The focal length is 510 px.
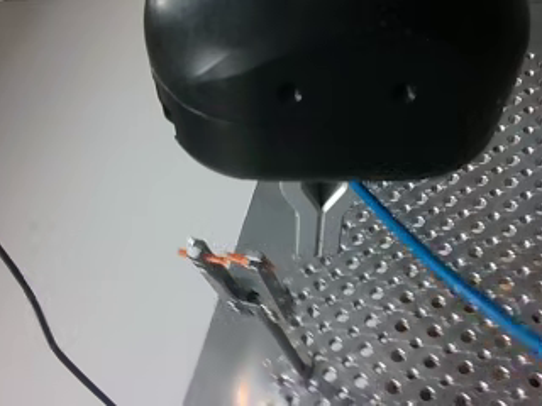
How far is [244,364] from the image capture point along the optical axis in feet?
1.12

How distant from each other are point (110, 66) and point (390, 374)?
1.478 feet

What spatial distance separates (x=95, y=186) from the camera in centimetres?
48.2

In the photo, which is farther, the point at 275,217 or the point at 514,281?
the point at 275,217

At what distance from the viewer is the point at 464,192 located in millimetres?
375

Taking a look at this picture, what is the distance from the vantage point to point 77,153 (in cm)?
51.6

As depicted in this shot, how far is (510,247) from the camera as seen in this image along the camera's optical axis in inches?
13.51

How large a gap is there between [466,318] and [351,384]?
8.5 cm

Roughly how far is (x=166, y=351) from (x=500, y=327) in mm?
230

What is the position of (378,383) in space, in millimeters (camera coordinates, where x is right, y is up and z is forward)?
(67, -112, 316)

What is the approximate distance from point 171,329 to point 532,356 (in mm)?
245

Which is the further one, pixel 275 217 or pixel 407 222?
pixel 275 217

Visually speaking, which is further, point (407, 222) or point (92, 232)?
point (92, 232)

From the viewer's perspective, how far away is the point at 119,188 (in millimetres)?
473

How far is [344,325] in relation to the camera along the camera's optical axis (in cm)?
34.1

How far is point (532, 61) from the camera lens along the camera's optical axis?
0.43m

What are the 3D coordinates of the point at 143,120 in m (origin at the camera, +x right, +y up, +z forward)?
(-0.127, 0.082, 0.518)
